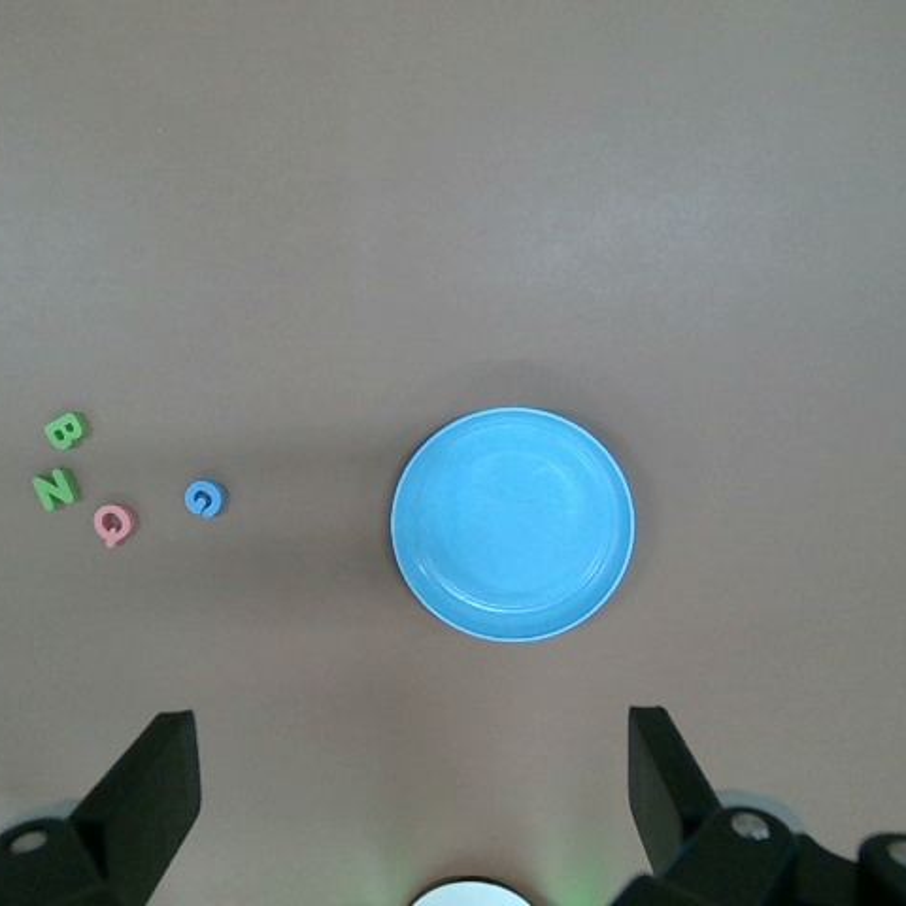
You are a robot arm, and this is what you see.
Prompt: The green a-like letter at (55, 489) sits toward which compass direction, west or east, if this photo was taken with the camera level and looking south?
A: east
B: west
Response: A

Prompt: If a marble started at the green a-like letter and rolled straight toward the right edge of the photo, would it cross the photo's centre line?
A: yes
B: no
Response: A

